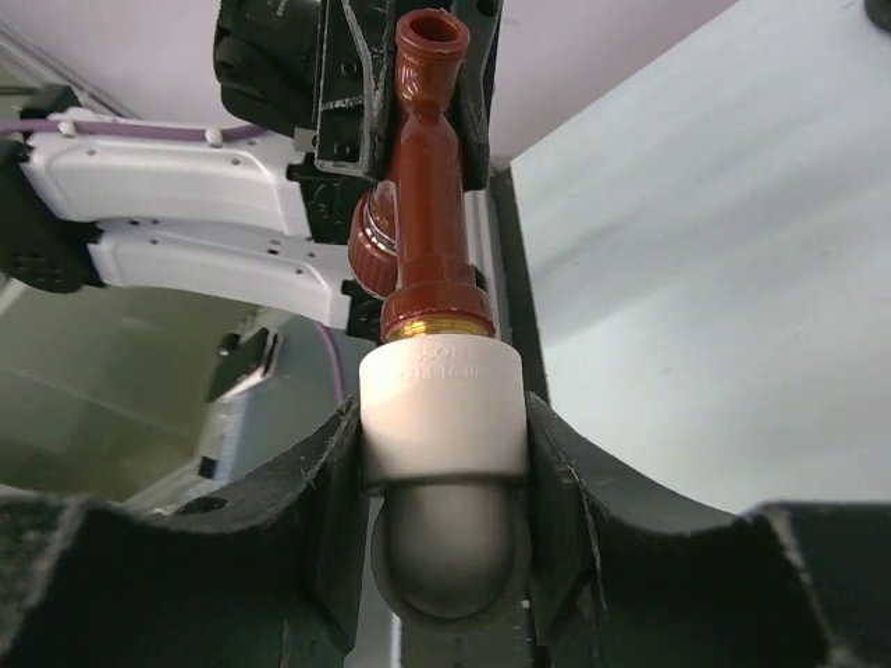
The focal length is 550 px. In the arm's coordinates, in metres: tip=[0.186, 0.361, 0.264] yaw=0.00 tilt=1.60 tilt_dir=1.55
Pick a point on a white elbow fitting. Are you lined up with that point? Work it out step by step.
White elbow fitting: pixel (443, 404)
Spot straight below the gripper: (739, 601)
Error right in the picture ≈ 0.019 m (measured in the arm's xy plane; from this camera angle, the point appears left of the landing spot)
Error up in the picture ≈ -0.022 m (measured in the arm's xy plane; from this camera angle, the point appears above the landing spot)
Picture right, in the arm's axes = (cos(yaw), sin(yaw)) = (cos(0.00), sin(0.00)) = (1.000, 0.000)
Picture up, in the arm's axes = (-sin(yaw), cos(yaw)) = (0.000, 1.000)
Move = error right × picture right + error up × picture up = 0.019 × (1.000, 0.000) + (-0.022) × (0.000, 1.000) = (0.019, -0.022) m
New position = tip + move = (0.186, 0.361) + (0.019, -0.022) = (0.205, 0.339) m
Length of the move = √(0.019² + (-0.022)²) = 0.029 m
Lined up (within 0.02 m)? 0.029 ≥ 0.02, so no
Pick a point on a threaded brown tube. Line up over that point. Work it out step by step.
Threaded brown tube: pixel (435, 285)
Spot straight below the gripper: (739, 601)
Error right in the picture ≈ 0.020 m (measured in the arm's xy plane; from this camera angle, the point appears left of the landing spot)
Error up in the picture ≈ 0.008 m
Picture right, in the arm's axes = (cos(yaw), sin(yaw)) = (cos(0.00), sin(0.00)) = (1.000, 0.000)
Picture up, in the arm's axes = (-sin(yaw), cos(yaw)) = (0.000, 1.000)
Move = error right × picture right + error up × picture up = 0.020 × (1.000, 0.000) + 0.008 × (0.000, 1.000) = (0.020, 0.008) m
New position = tip + move = (0.186, 0.361) + (0.020, 0.008) = (0.206, 0.369) m
Length of the move = √(0.020² + 0.008²) = 0.022 m
Lined up before the move (within 0.02 m)? 0.022 ≥ 0.02, so no
